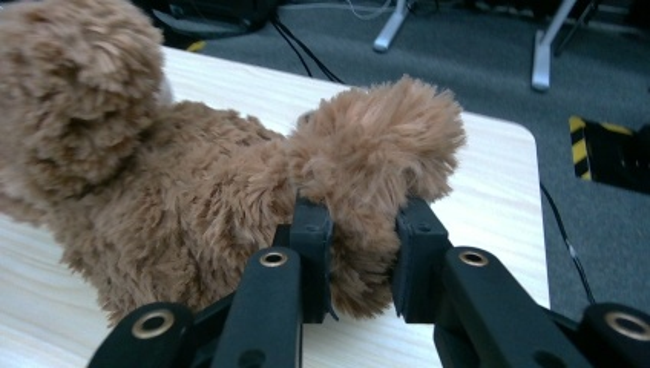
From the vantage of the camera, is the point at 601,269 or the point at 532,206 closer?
the point at 532,206

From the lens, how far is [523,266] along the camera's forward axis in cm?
29.2

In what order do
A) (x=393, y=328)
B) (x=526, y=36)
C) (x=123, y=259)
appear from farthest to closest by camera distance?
(x=526, y=36) > (x=393, y=328) > (x=123, y=259)

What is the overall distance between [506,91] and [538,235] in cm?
142.9

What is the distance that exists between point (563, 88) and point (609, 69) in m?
0.350

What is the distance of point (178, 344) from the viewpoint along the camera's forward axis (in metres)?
0.051

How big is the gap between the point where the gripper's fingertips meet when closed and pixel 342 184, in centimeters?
2.6

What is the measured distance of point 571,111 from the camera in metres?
1.438

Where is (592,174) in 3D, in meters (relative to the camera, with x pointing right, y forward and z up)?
(0.996, 1.229, 0.036)

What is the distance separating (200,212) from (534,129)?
1.551 metres

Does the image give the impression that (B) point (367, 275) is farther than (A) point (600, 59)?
No

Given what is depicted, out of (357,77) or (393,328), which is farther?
(357,77)

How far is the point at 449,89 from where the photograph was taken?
1.499 metres

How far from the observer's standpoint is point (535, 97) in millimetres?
1490

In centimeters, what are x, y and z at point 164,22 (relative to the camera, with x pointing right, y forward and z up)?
(-78.3, 162.3, 79.2)

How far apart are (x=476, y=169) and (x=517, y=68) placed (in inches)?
62.44

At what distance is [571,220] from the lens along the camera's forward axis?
1.105 metres

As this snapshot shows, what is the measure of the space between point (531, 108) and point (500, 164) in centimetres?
132.5

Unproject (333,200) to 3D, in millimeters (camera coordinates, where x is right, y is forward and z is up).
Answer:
(2, 87, -4)

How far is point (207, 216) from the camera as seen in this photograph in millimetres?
120

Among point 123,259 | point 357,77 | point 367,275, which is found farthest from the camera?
point 357,77

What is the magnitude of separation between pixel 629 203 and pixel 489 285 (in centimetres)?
150.3

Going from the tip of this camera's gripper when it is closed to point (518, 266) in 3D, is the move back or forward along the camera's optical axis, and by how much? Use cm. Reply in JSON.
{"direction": "forward", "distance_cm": 18.0}

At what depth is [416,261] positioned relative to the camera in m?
0.078

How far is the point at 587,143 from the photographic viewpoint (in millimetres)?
1323

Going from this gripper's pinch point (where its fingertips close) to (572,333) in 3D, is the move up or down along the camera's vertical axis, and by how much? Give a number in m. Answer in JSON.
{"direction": "down", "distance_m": 0.020}

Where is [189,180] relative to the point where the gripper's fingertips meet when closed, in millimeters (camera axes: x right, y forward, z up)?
(-64, 22, 8)
